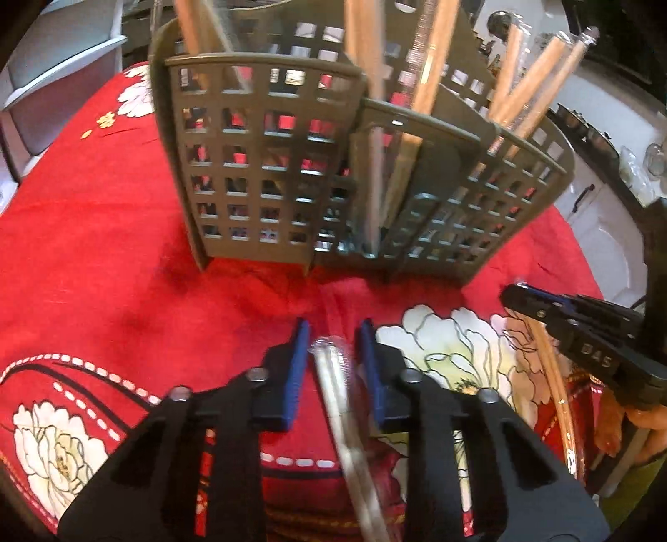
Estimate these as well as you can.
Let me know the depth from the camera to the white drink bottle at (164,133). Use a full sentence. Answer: There isn't a white drink bottle in this view.
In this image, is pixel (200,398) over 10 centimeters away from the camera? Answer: No
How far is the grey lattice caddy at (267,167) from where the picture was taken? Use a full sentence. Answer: Measured from the camera, the grey lattice caddy at (267,167) is 8.5 centimeters away.
